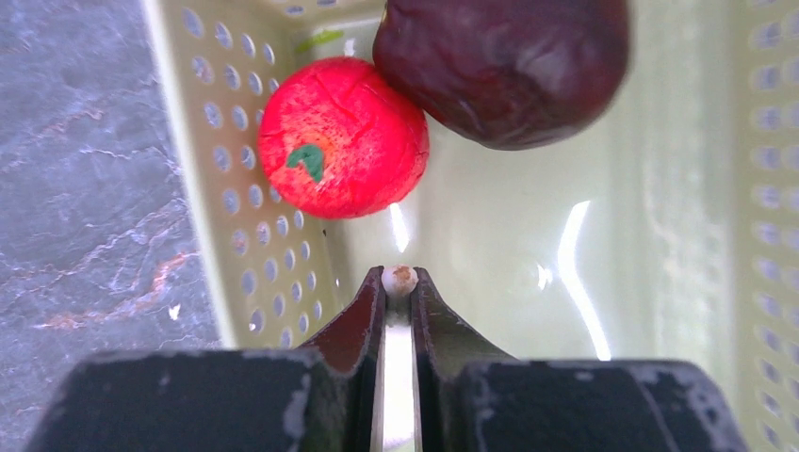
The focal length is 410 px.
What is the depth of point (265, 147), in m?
0.141
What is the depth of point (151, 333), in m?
0.241
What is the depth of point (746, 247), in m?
0.170
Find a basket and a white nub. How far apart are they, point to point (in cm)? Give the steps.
Basket: pixel (239, 234), depth ≈ 14.1 cm
White nub: pixel (399, 278), depth ≈ 13.2 cm
Offset across the image ≈ 5.7 cm
Depth offset = 14.1 − 13.2 = 0.9 cm
Distance = √(offset across the image² + depth offset²) = √(5.7² + 0.9²) = 5.8 cm
